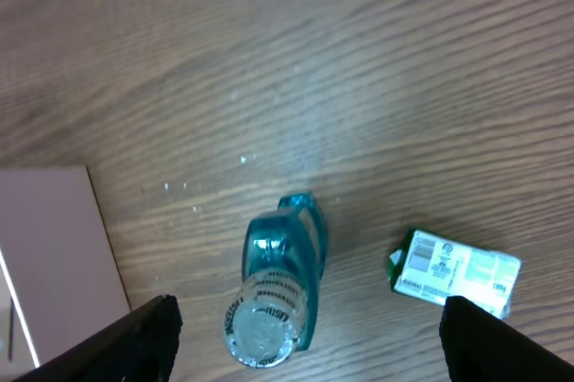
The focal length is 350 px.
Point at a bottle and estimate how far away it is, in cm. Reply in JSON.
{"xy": [271, 314], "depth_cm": 13.2}
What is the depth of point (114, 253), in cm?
32.5
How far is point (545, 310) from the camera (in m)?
0.292
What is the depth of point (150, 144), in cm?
31.1
